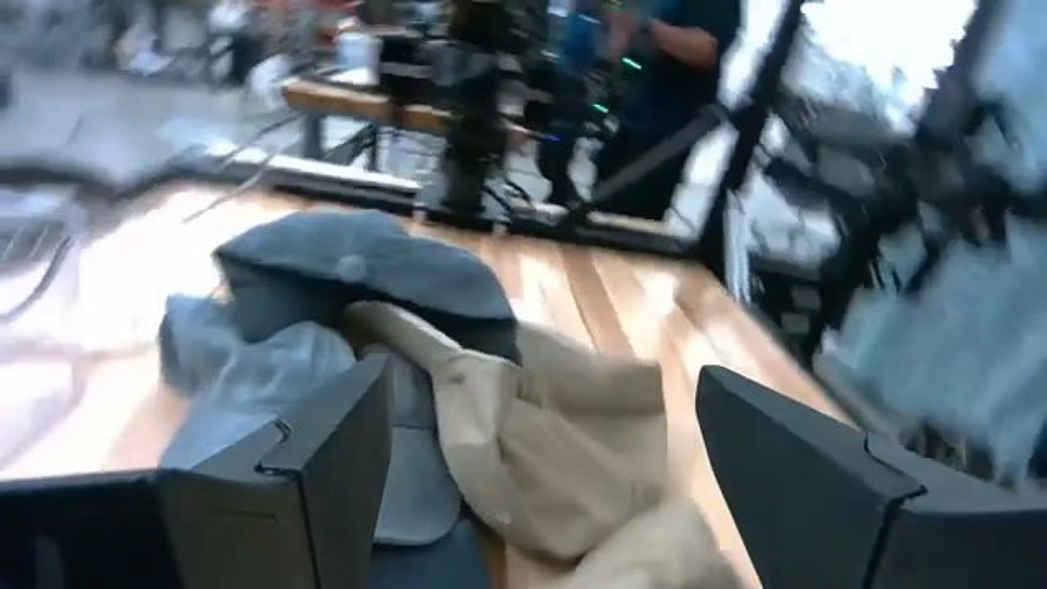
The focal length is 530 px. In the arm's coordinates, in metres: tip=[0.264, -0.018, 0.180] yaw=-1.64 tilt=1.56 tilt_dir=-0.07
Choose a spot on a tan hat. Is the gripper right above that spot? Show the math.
Tan hat: pixel (550, 422)
Where the gripper would land: below the picture
Error right in the picture ≈ 0.033 m
Error up in the picture ≈ 0.189 m
Picture right, in the arm's axes = (cos(yaw), sin(yaw)) = (cos(-1.64), sin(-1.64)) = (-0.069, -0.998)
Picture up, in the arm's axes = (-sin(yaw), cos(yaw)) = (0.998, -0.069)
Move = error right × picture right + error up × picture up = 0.033 × (-0.069, -0.998) + 0.189 × (0.998, -0.069) = (0.186, -0.046) m
Target = tip + move = (0.264, -0.018) + (0.186, -0.046) = (0.450, -0.064) m
Distance to move = √(0.186² + (-0.046)²) = 0.192 m
Lined up (within 0.02 m)? 0.192 ≥ 0.02, so no
